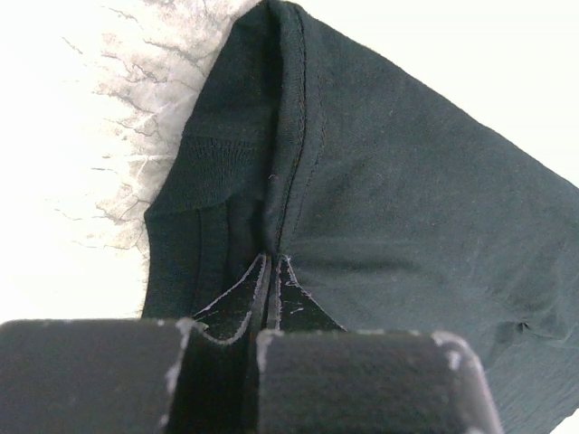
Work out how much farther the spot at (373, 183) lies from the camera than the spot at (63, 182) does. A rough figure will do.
4 centimetres
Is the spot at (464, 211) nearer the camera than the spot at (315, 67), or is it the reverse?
The spot at (315, 67)
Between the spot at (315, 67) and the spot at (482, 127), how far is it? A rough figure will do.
9 centimetres
